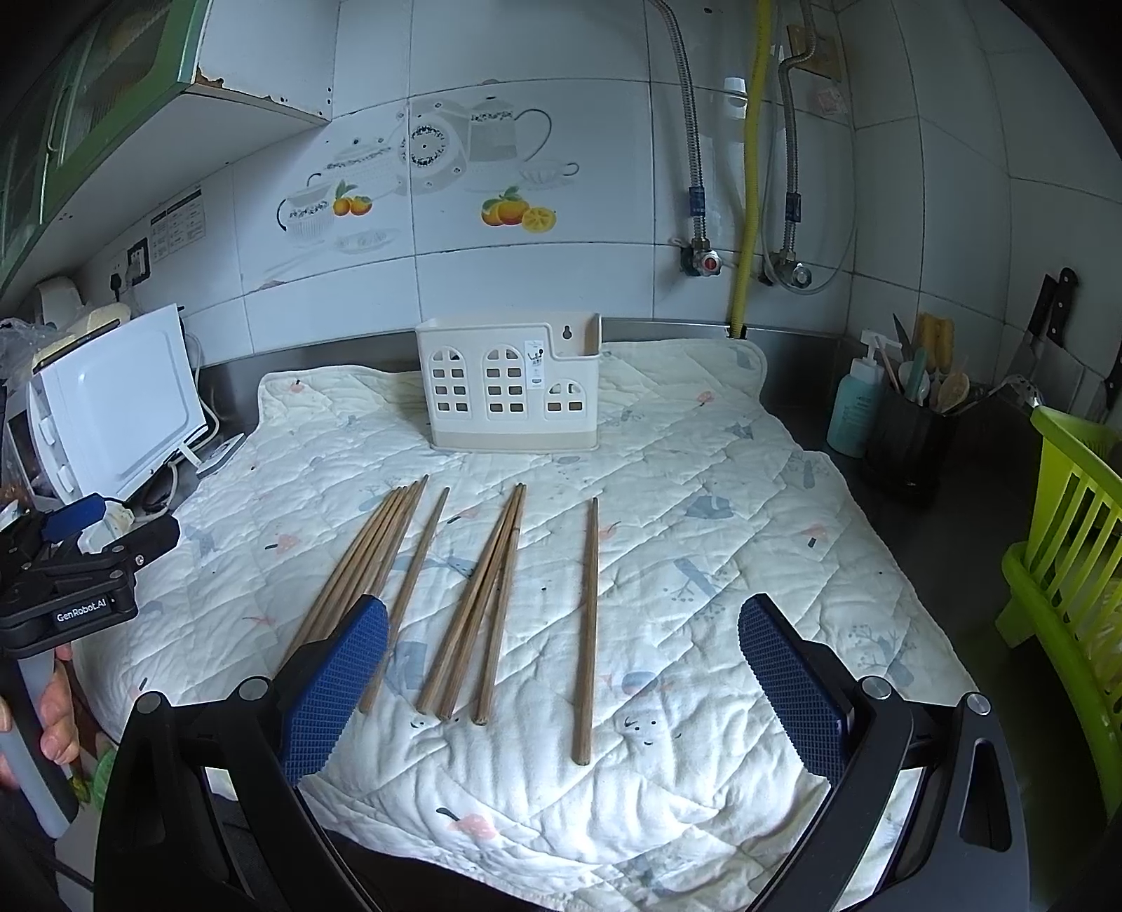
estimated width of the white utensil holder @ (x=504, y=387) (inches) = 7.4
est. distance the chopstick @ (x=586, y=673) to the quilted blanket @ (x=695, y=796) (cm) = 9.8
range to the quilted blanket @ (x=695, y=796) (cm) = 16.7
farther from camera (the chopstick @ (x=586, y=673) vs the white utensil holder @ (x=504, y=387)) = white utensil holder
